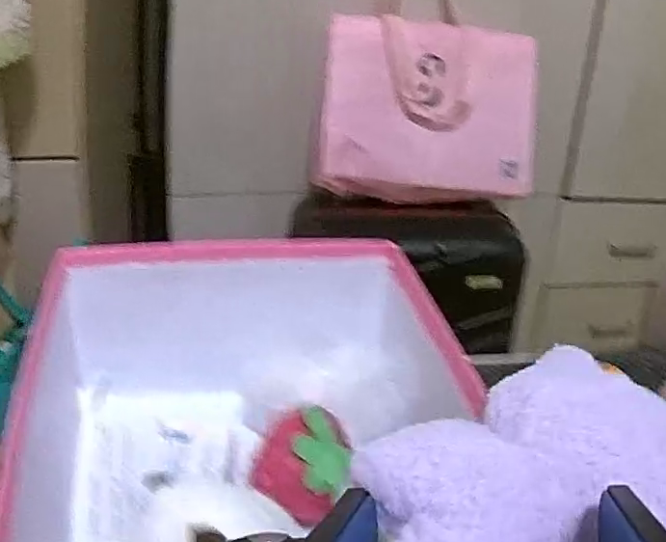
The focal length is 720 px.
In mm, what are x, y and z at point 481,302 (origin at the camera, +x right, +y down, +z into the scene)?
(225, 47, 1077)

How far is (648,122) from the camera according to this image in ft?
4.057

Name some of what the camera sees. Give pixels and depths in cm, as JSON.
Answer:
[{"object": "pink box", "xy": [244, 331], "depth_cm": 45.1}, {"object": "pink tote", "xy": [427, 114], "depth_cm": 105.1}]

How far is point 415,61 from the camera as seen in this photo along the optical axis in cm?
104.8

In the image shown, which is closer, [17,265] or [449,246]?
[449,246]

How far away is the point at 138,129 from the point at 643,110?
97.5 cm

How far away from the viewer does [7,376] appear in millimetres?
1019

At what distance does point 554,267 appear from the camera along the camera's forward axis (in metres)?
1.363

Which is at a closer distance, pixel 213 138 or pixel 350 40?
pixel 350 40

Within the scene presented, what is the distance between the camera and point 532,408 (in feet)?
0.558

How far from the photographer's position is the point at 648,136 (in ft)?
4.104

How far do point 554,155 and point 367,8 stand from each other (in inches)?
17.16

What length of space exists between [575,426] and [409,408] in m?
0.253

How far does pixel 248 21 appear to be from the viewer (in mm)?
1069

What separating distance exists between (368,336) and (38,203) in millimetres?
1017

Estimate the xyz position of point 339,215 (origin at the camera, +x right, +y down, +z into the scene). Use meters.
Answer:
(0.009, -0.084, 1.087)

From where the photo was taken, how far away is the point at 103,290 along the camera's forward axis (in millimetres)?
421

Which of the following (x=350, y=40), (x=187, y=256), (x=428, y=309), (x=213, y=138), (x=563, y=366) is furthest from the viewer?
(x=213, y=138)
